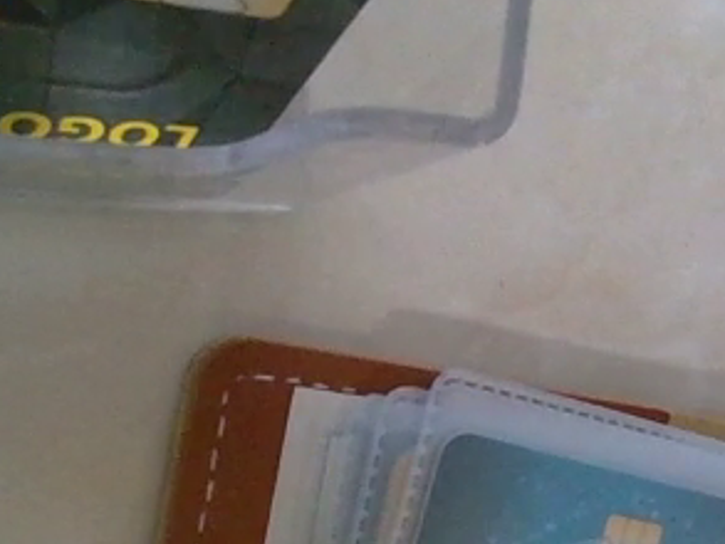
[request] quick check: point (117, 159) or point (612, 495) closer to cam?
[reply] point (117, 159)
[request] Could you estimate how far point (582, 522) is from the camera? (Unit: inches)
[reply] around 4.0 inches
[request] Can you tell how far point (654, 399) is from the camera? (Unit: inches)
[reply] around 4.7 inches
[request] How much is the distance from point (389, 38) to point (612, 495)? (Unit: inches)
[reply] around 2.1 inches
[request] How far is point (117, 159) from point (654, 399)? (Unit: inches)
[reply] around 2.9 inches
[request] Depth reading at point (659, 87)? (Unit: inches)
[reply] around 4.6 inches
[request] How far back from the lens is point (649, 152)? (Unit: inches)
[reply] around 4.6 inches
